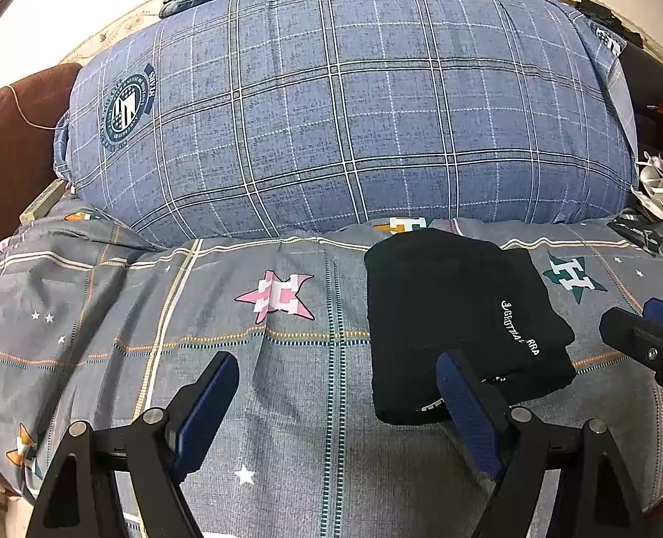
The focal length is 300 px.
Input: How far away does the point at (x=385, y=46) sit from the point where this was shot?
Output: 352 millimeters.
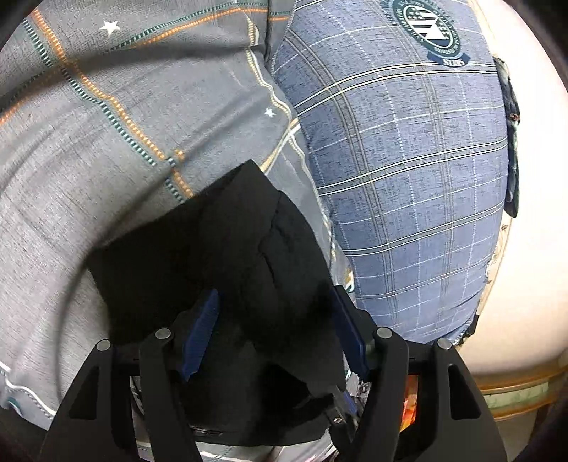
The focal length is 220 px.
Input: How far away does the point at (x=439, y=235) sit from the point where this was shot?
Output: 362 millimeters.
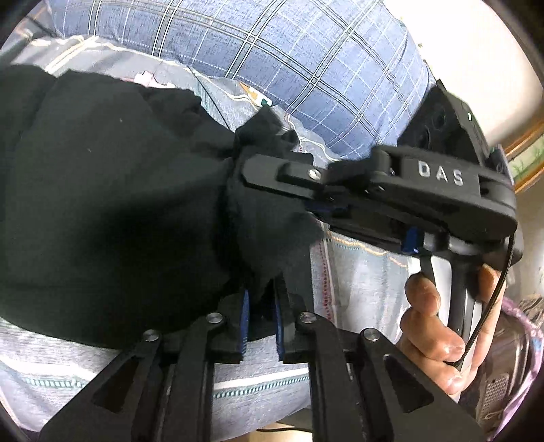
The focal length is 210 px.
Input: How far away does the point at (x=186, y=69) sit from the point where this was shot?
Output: 255 millimeters.
